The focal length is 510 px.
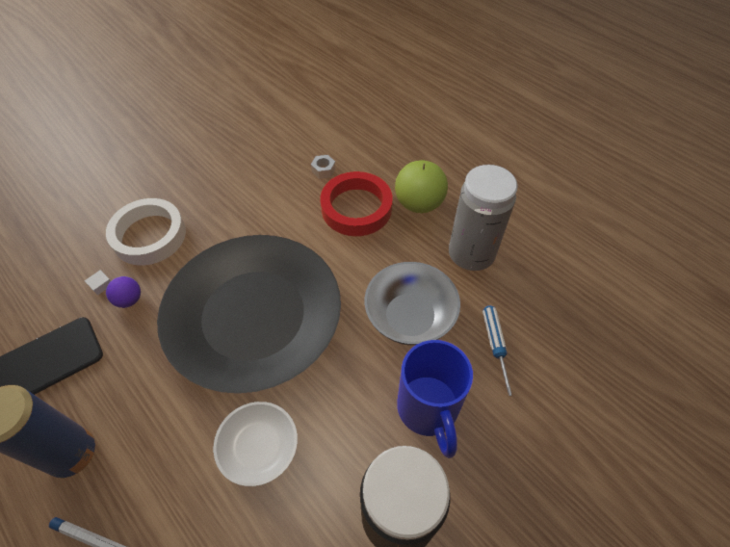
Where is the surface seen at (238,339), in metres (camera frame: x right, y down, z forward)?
(-0.155, 0.081, 0.628)

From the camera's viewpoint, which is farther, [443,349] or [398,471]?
[443,349]

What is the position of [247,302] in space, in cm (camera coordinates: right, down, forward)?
(-15.1, 3.8, 65.7)

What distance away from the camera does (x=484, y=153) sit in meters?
0.81

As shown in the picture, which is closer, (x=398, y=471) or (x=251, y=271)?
(x=398, y=471)

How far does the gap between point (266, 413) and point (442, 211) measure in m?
0.38

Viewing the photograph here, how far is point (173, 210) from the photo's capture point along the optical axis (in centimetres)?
71.9

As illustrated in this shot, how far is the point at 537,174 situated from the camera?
787 mm

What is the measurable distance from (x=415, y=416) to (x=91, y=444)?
13.69 inches

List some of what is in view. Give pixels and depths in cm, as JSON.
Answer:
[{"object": "jar", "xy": [482, 217], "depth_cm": 59.2}, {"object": "bowl", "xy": [255, 444], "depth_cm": 55.7}, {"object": "ball", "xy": [123, 292], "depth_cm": 63.1}, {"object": "nut", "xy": [323, 163], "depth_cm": 79.4}]

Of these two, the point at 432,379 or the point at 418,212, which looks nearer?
the point at 432,379

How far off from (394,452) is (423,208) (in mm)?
372

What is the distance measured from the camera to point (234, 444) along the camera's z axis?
557 mm

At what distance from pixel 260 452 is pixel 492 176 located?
0.40 metres

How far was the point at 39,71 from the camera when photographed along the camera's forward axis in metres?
0.94

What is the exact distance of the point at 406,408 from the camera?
53.1 centimetres

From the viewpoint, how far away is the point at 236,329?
63.6cm

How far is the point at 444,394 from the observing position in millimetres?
587
